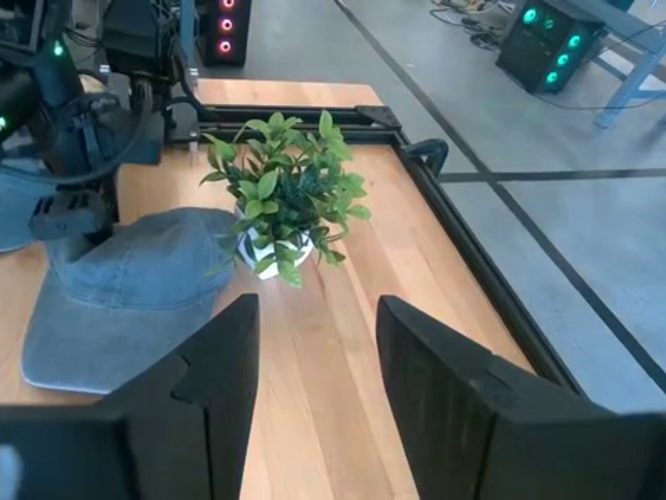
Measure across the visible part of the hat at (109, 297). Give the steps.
Actual span ≈ 15.8 cm
Endpoints: (41, 292), (213, 305)
Span in the image = √((213 - 41)² + (305 - 292)²) = 172 px
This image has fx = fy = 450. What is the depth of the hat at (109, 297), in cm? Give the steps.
Depth = focal length × actual span / span in the image = 450 × 15.8 / 172 = 41.3 cm
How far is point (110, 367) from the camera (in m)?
0.384
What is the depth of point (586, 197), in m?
2.434
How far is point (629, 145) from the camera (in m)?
2.922
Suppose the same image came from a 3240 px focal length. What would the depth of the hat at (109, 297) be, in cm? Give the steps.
Depth = focal length × actual span / span in the image = 3240 × 15.8 / 172 = 297.6 cm
